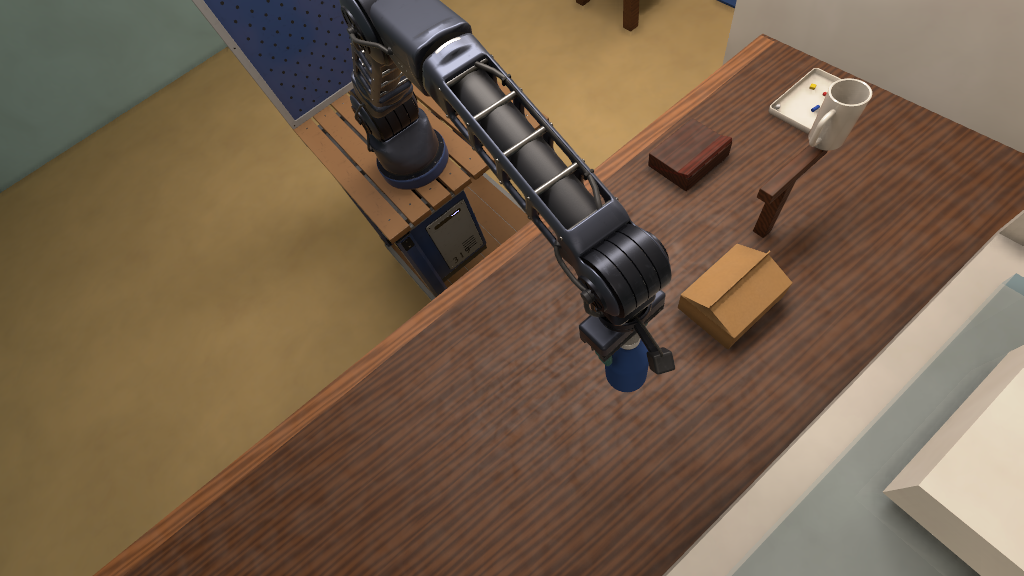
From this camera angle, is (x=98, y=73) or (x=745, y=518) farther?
(x=98, y=73)

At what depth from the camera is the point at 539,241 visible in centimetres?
127.4

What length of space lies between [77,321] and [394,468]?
2420 millimetres

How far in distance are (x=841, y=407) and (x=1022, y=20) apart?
104.9cm

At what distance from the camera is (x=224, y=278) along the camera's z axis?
2.45m

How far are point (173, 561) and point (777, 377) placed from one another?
53.19 inches

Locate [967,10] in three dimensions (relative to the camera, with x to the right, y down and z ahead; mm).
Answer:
(1120, -682, 1212)

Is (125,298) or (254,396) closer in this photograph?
(254,396)

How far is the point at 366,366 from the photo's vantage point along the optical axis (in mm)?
1203

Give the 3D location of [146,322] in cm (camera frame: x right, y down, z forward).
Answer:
(-178.8, 16.9, 241.2)

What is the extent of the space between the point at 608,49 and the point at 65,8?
304.7cm

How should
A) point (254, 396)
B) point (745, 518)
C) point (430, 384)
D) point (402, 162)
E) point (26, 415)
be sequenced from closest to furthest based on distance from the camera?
point (745, 518) < point (430, 384) < point (402, 162) < point (254, 396) < point (26, 415)

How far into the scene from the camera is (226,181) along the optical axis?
9.084 ft

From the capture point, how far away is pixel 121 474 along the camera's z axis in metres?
2.06

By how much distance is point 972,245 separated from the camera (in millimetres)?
1064

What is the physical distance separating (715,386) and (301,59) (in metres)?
1.42

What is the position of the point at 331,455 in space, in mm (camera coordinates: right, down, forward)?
(-409, 380, 1118)

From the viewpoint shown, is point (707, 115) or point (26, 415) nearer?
point (707, 115)

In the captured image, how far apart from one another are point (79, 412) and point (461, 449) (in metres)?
2.21

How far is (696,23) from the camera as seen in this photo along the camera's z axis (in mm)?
2642

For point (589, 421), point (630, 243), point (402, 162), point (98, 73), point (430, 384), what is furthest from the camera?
point (98, 73)

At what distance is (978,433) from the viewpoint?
2.364 feet

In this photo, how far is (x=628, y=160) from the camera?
52.70 inches
